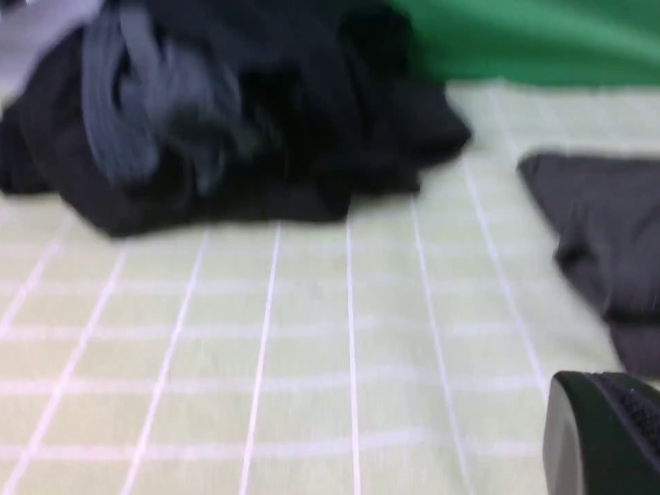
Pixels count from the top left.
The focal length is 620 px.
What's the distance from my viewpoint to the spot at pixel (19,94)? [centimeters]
About 41.3 cm.
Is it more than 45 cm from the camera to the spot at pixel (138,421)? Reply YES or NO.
NO.
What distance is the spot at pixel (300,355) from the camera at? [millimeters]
About 327 mm.
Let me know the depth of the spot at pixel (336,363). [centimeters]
About 32.2 cm.
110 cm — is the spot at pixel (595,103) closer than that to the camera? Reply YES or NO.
YES.
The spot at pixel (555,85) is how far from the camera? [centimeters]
About 63.5 cm.
